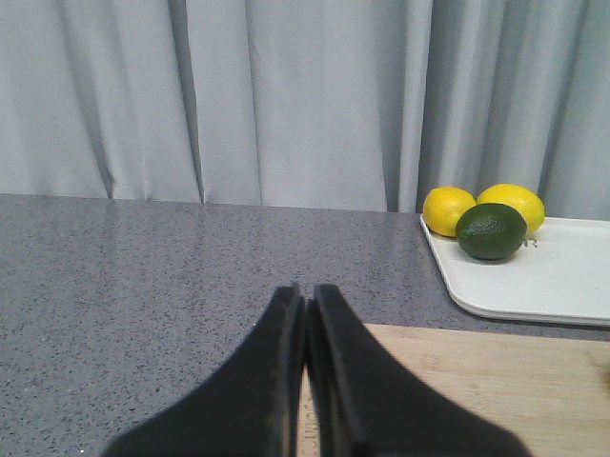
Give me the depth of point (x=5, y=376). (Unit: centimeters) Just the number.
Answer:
34.0
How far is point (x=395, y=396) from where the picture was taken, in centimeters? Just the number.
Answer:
6.9
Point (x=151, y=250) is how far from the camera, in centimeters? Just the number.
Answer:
54.8
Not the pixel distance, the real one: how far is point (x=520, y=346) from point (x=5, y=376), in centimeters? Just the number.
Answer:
38.8
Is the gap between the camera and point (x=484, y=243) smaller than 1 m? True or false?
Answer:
True.
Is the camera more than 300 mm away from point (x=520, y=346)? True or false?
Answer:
True.
